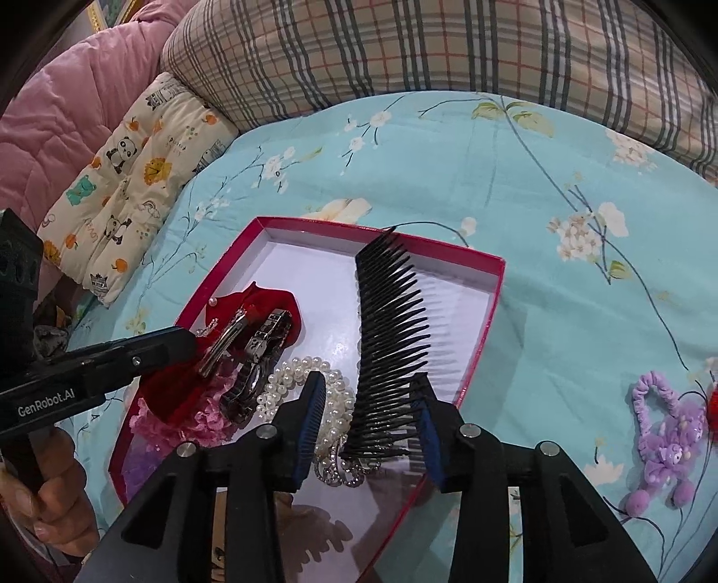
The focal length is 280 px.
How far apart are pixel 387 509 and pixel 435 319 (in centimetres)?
11.0

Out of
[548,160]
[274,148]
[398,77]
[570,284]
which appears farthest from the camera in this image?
[274,148]

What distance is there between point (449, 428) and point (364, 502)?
0.08 m

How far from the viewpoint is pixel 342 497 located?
12.0cm

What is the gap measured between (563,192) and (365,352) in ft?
0.63

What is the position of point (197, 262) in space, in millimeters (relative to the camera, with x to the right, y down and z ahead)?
(-192, -51, 273)

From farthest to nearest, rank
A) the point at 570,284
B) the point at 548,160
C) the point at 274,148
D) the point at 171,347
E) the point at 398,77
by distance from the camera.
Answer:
the point at 274,148
the point at 398,77
the point at 548,160
the point at 570,284
the point at 171,347

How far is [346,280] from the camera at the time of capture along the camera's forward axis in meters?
0.19

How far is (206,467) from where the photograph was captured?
0.06 metres

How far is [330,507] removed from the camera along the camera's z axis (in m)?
0.12

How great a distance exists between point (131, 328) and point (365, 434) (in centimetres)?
32.7

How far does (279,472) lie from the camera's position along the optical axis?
0.06 meters

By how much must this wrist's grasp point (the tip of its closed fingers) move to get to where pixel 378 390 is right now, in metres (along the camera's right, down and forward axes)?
(0.006, 0.008, 0.010)

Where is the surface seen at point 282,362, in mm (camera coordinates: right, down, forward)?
(-54, 36, 173)

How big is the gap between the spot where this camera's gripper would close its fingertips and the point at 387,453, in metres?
0.04

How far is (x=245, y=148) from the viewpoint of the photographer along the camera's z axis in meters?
0.36

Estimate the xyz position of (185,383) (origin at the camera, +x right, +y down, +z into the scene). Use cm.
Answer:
(-11.0, 4.8, 14.0)

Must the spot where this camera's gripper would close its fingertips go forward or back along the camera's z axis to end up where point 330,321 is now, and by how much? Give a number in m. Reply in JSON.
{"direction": "forward", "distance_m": 0.051}

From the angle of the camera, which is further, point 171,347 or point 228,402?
point 228,402

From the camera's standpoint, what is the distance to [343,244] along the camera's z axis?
0.657 feet

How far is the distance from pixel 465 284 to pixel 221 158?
1.455 feet

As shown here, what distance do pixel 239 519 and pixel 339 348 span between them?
127 mm

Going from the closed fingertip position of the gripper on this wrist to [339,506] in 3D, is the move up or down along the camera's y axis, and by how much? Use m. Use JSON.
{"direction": "down", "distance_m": 0.069}

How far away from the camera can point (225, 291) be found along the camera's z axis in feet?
0.73

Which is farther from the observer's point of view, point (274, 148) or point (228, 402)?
point (274, 148)

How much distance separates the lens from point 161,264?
1.014ft
